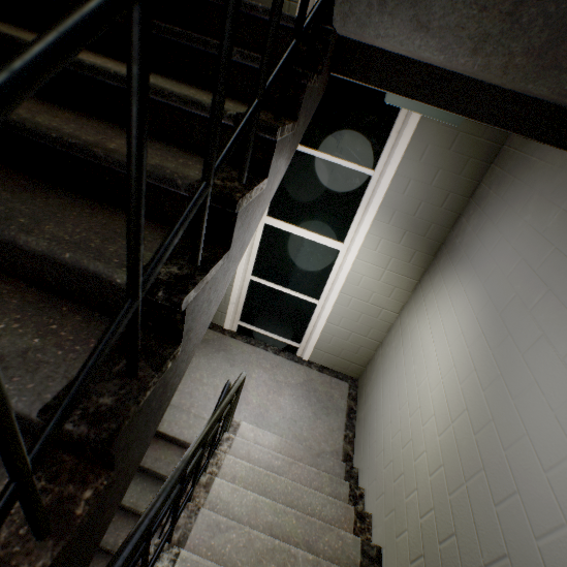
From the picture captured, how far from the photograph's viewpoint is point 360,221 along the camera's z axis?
3.77 metres

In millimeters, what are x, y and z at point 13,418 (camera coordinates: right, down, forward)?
(-371, 186, 437)

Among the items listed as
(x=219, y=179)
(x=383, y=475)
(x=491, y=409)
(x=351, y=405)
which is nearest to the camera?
(x=219, y=179)

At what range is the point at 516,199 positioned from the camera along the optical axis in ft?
8.14

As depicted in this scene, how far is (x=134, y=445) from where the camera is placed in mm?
850

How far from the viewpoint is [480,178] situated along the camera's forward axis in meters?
3.23

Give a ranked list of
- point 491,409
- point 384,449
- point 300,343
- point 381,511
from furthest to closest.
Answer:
1. point 300,343
2. point 384,449
3. point 381,511
4. point 491,409

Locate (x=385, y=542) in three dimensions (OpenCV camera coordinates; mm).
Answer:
(748, 1904, 2356)

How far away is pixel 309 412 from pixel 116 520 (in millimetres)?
2276

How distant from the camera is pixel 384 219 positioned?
3.62 metres

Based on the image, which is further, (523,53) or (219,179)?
(523,53)

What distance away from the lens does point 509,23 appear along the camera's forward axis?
114 centimetres

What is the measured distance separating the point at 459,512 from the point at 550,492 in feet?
2.02

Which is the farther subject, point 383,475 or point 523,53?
point 383,475

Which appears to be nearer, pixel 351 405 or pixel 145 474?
pixel 145 474

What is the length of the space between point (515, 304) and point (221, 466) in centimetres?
248

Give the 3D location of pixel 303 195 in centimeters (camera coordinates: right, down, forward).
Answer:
(22, -101, 389)

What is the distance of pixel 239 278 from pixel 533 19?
364cm

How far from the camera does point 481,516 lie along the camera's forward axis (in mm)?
1611

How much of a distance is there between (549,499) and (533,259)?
1.30 metres

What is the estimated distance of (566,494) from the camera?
127cm

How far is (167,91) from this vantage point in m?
1.18

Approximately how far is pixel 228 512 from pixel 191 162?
2.35 m
